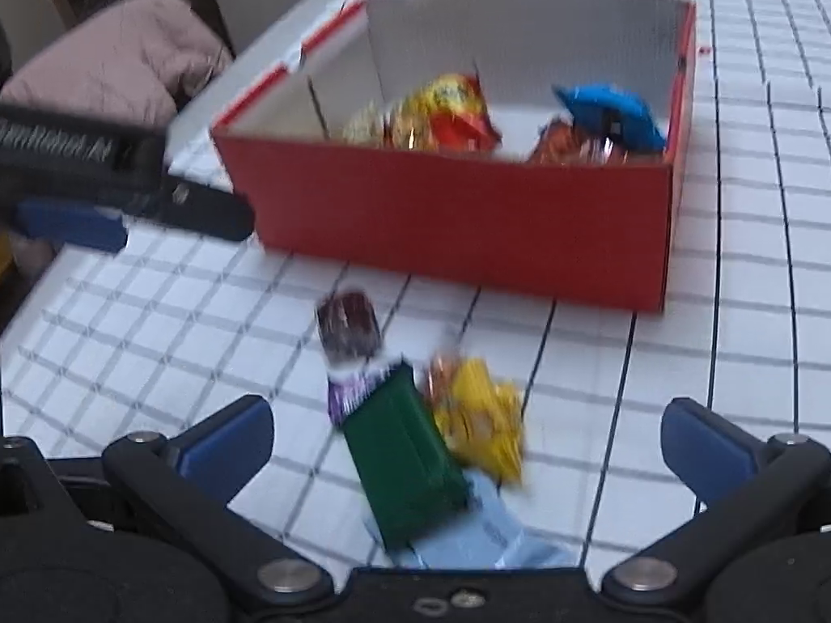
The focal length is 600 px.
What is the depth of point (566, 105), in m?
0.377
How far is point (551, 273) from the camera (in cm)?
33.3
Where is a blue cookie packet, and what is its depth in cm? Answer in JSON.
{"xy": [605, 110], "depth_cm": 36.0}
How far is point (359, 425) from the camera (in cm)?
29.6
